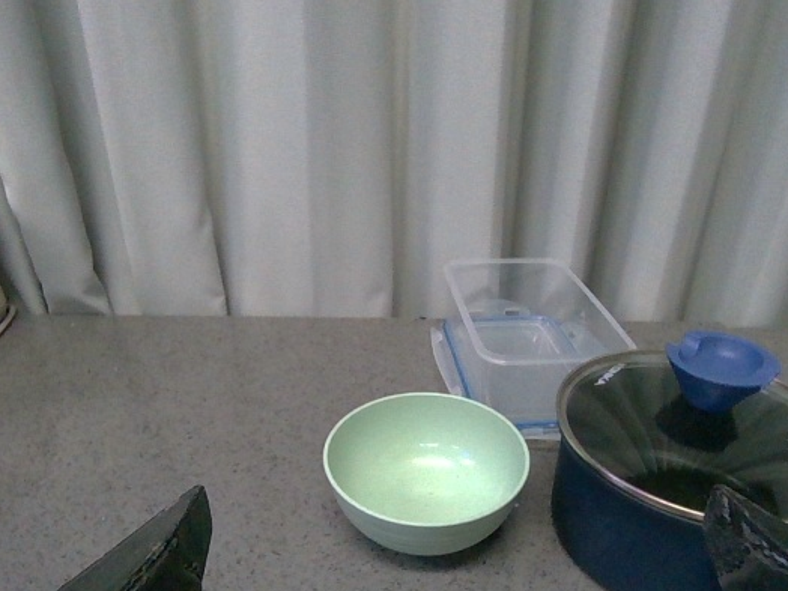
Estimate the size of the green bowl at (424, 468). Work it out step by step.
Real size ≈ 13.0 cm
Edge pixels: (327, 473), (527, 473)
Size in pixels = 527 − 327 = 200 px
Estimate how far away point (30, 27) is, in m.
0.545
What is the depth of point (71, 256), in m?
0.663
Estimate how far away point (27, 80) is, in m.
0.556
